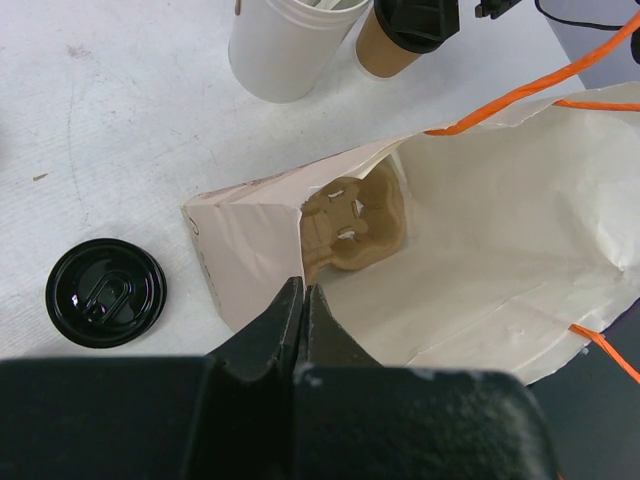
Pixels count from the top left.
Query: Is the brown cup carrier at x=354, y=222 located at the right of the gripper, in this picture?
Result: yes
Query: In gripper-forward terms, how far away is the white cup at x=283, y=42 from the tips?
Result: 27.1 centimeters
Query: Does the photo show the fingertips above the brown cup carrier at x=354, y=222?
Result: no
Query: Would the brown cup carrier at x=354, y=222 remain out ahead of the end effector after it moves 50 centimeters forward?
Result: no
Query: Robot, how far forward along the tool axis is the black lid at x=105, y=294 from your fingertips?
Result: 9.3 centimeters
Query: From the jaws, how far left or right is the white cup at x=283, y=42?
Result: 2.9 centimeters to the left
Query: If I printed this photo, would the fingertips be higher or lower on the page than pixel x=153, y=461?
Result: higher
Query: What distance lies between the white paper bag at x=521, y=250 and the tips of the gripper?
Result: 23.3 centimeters
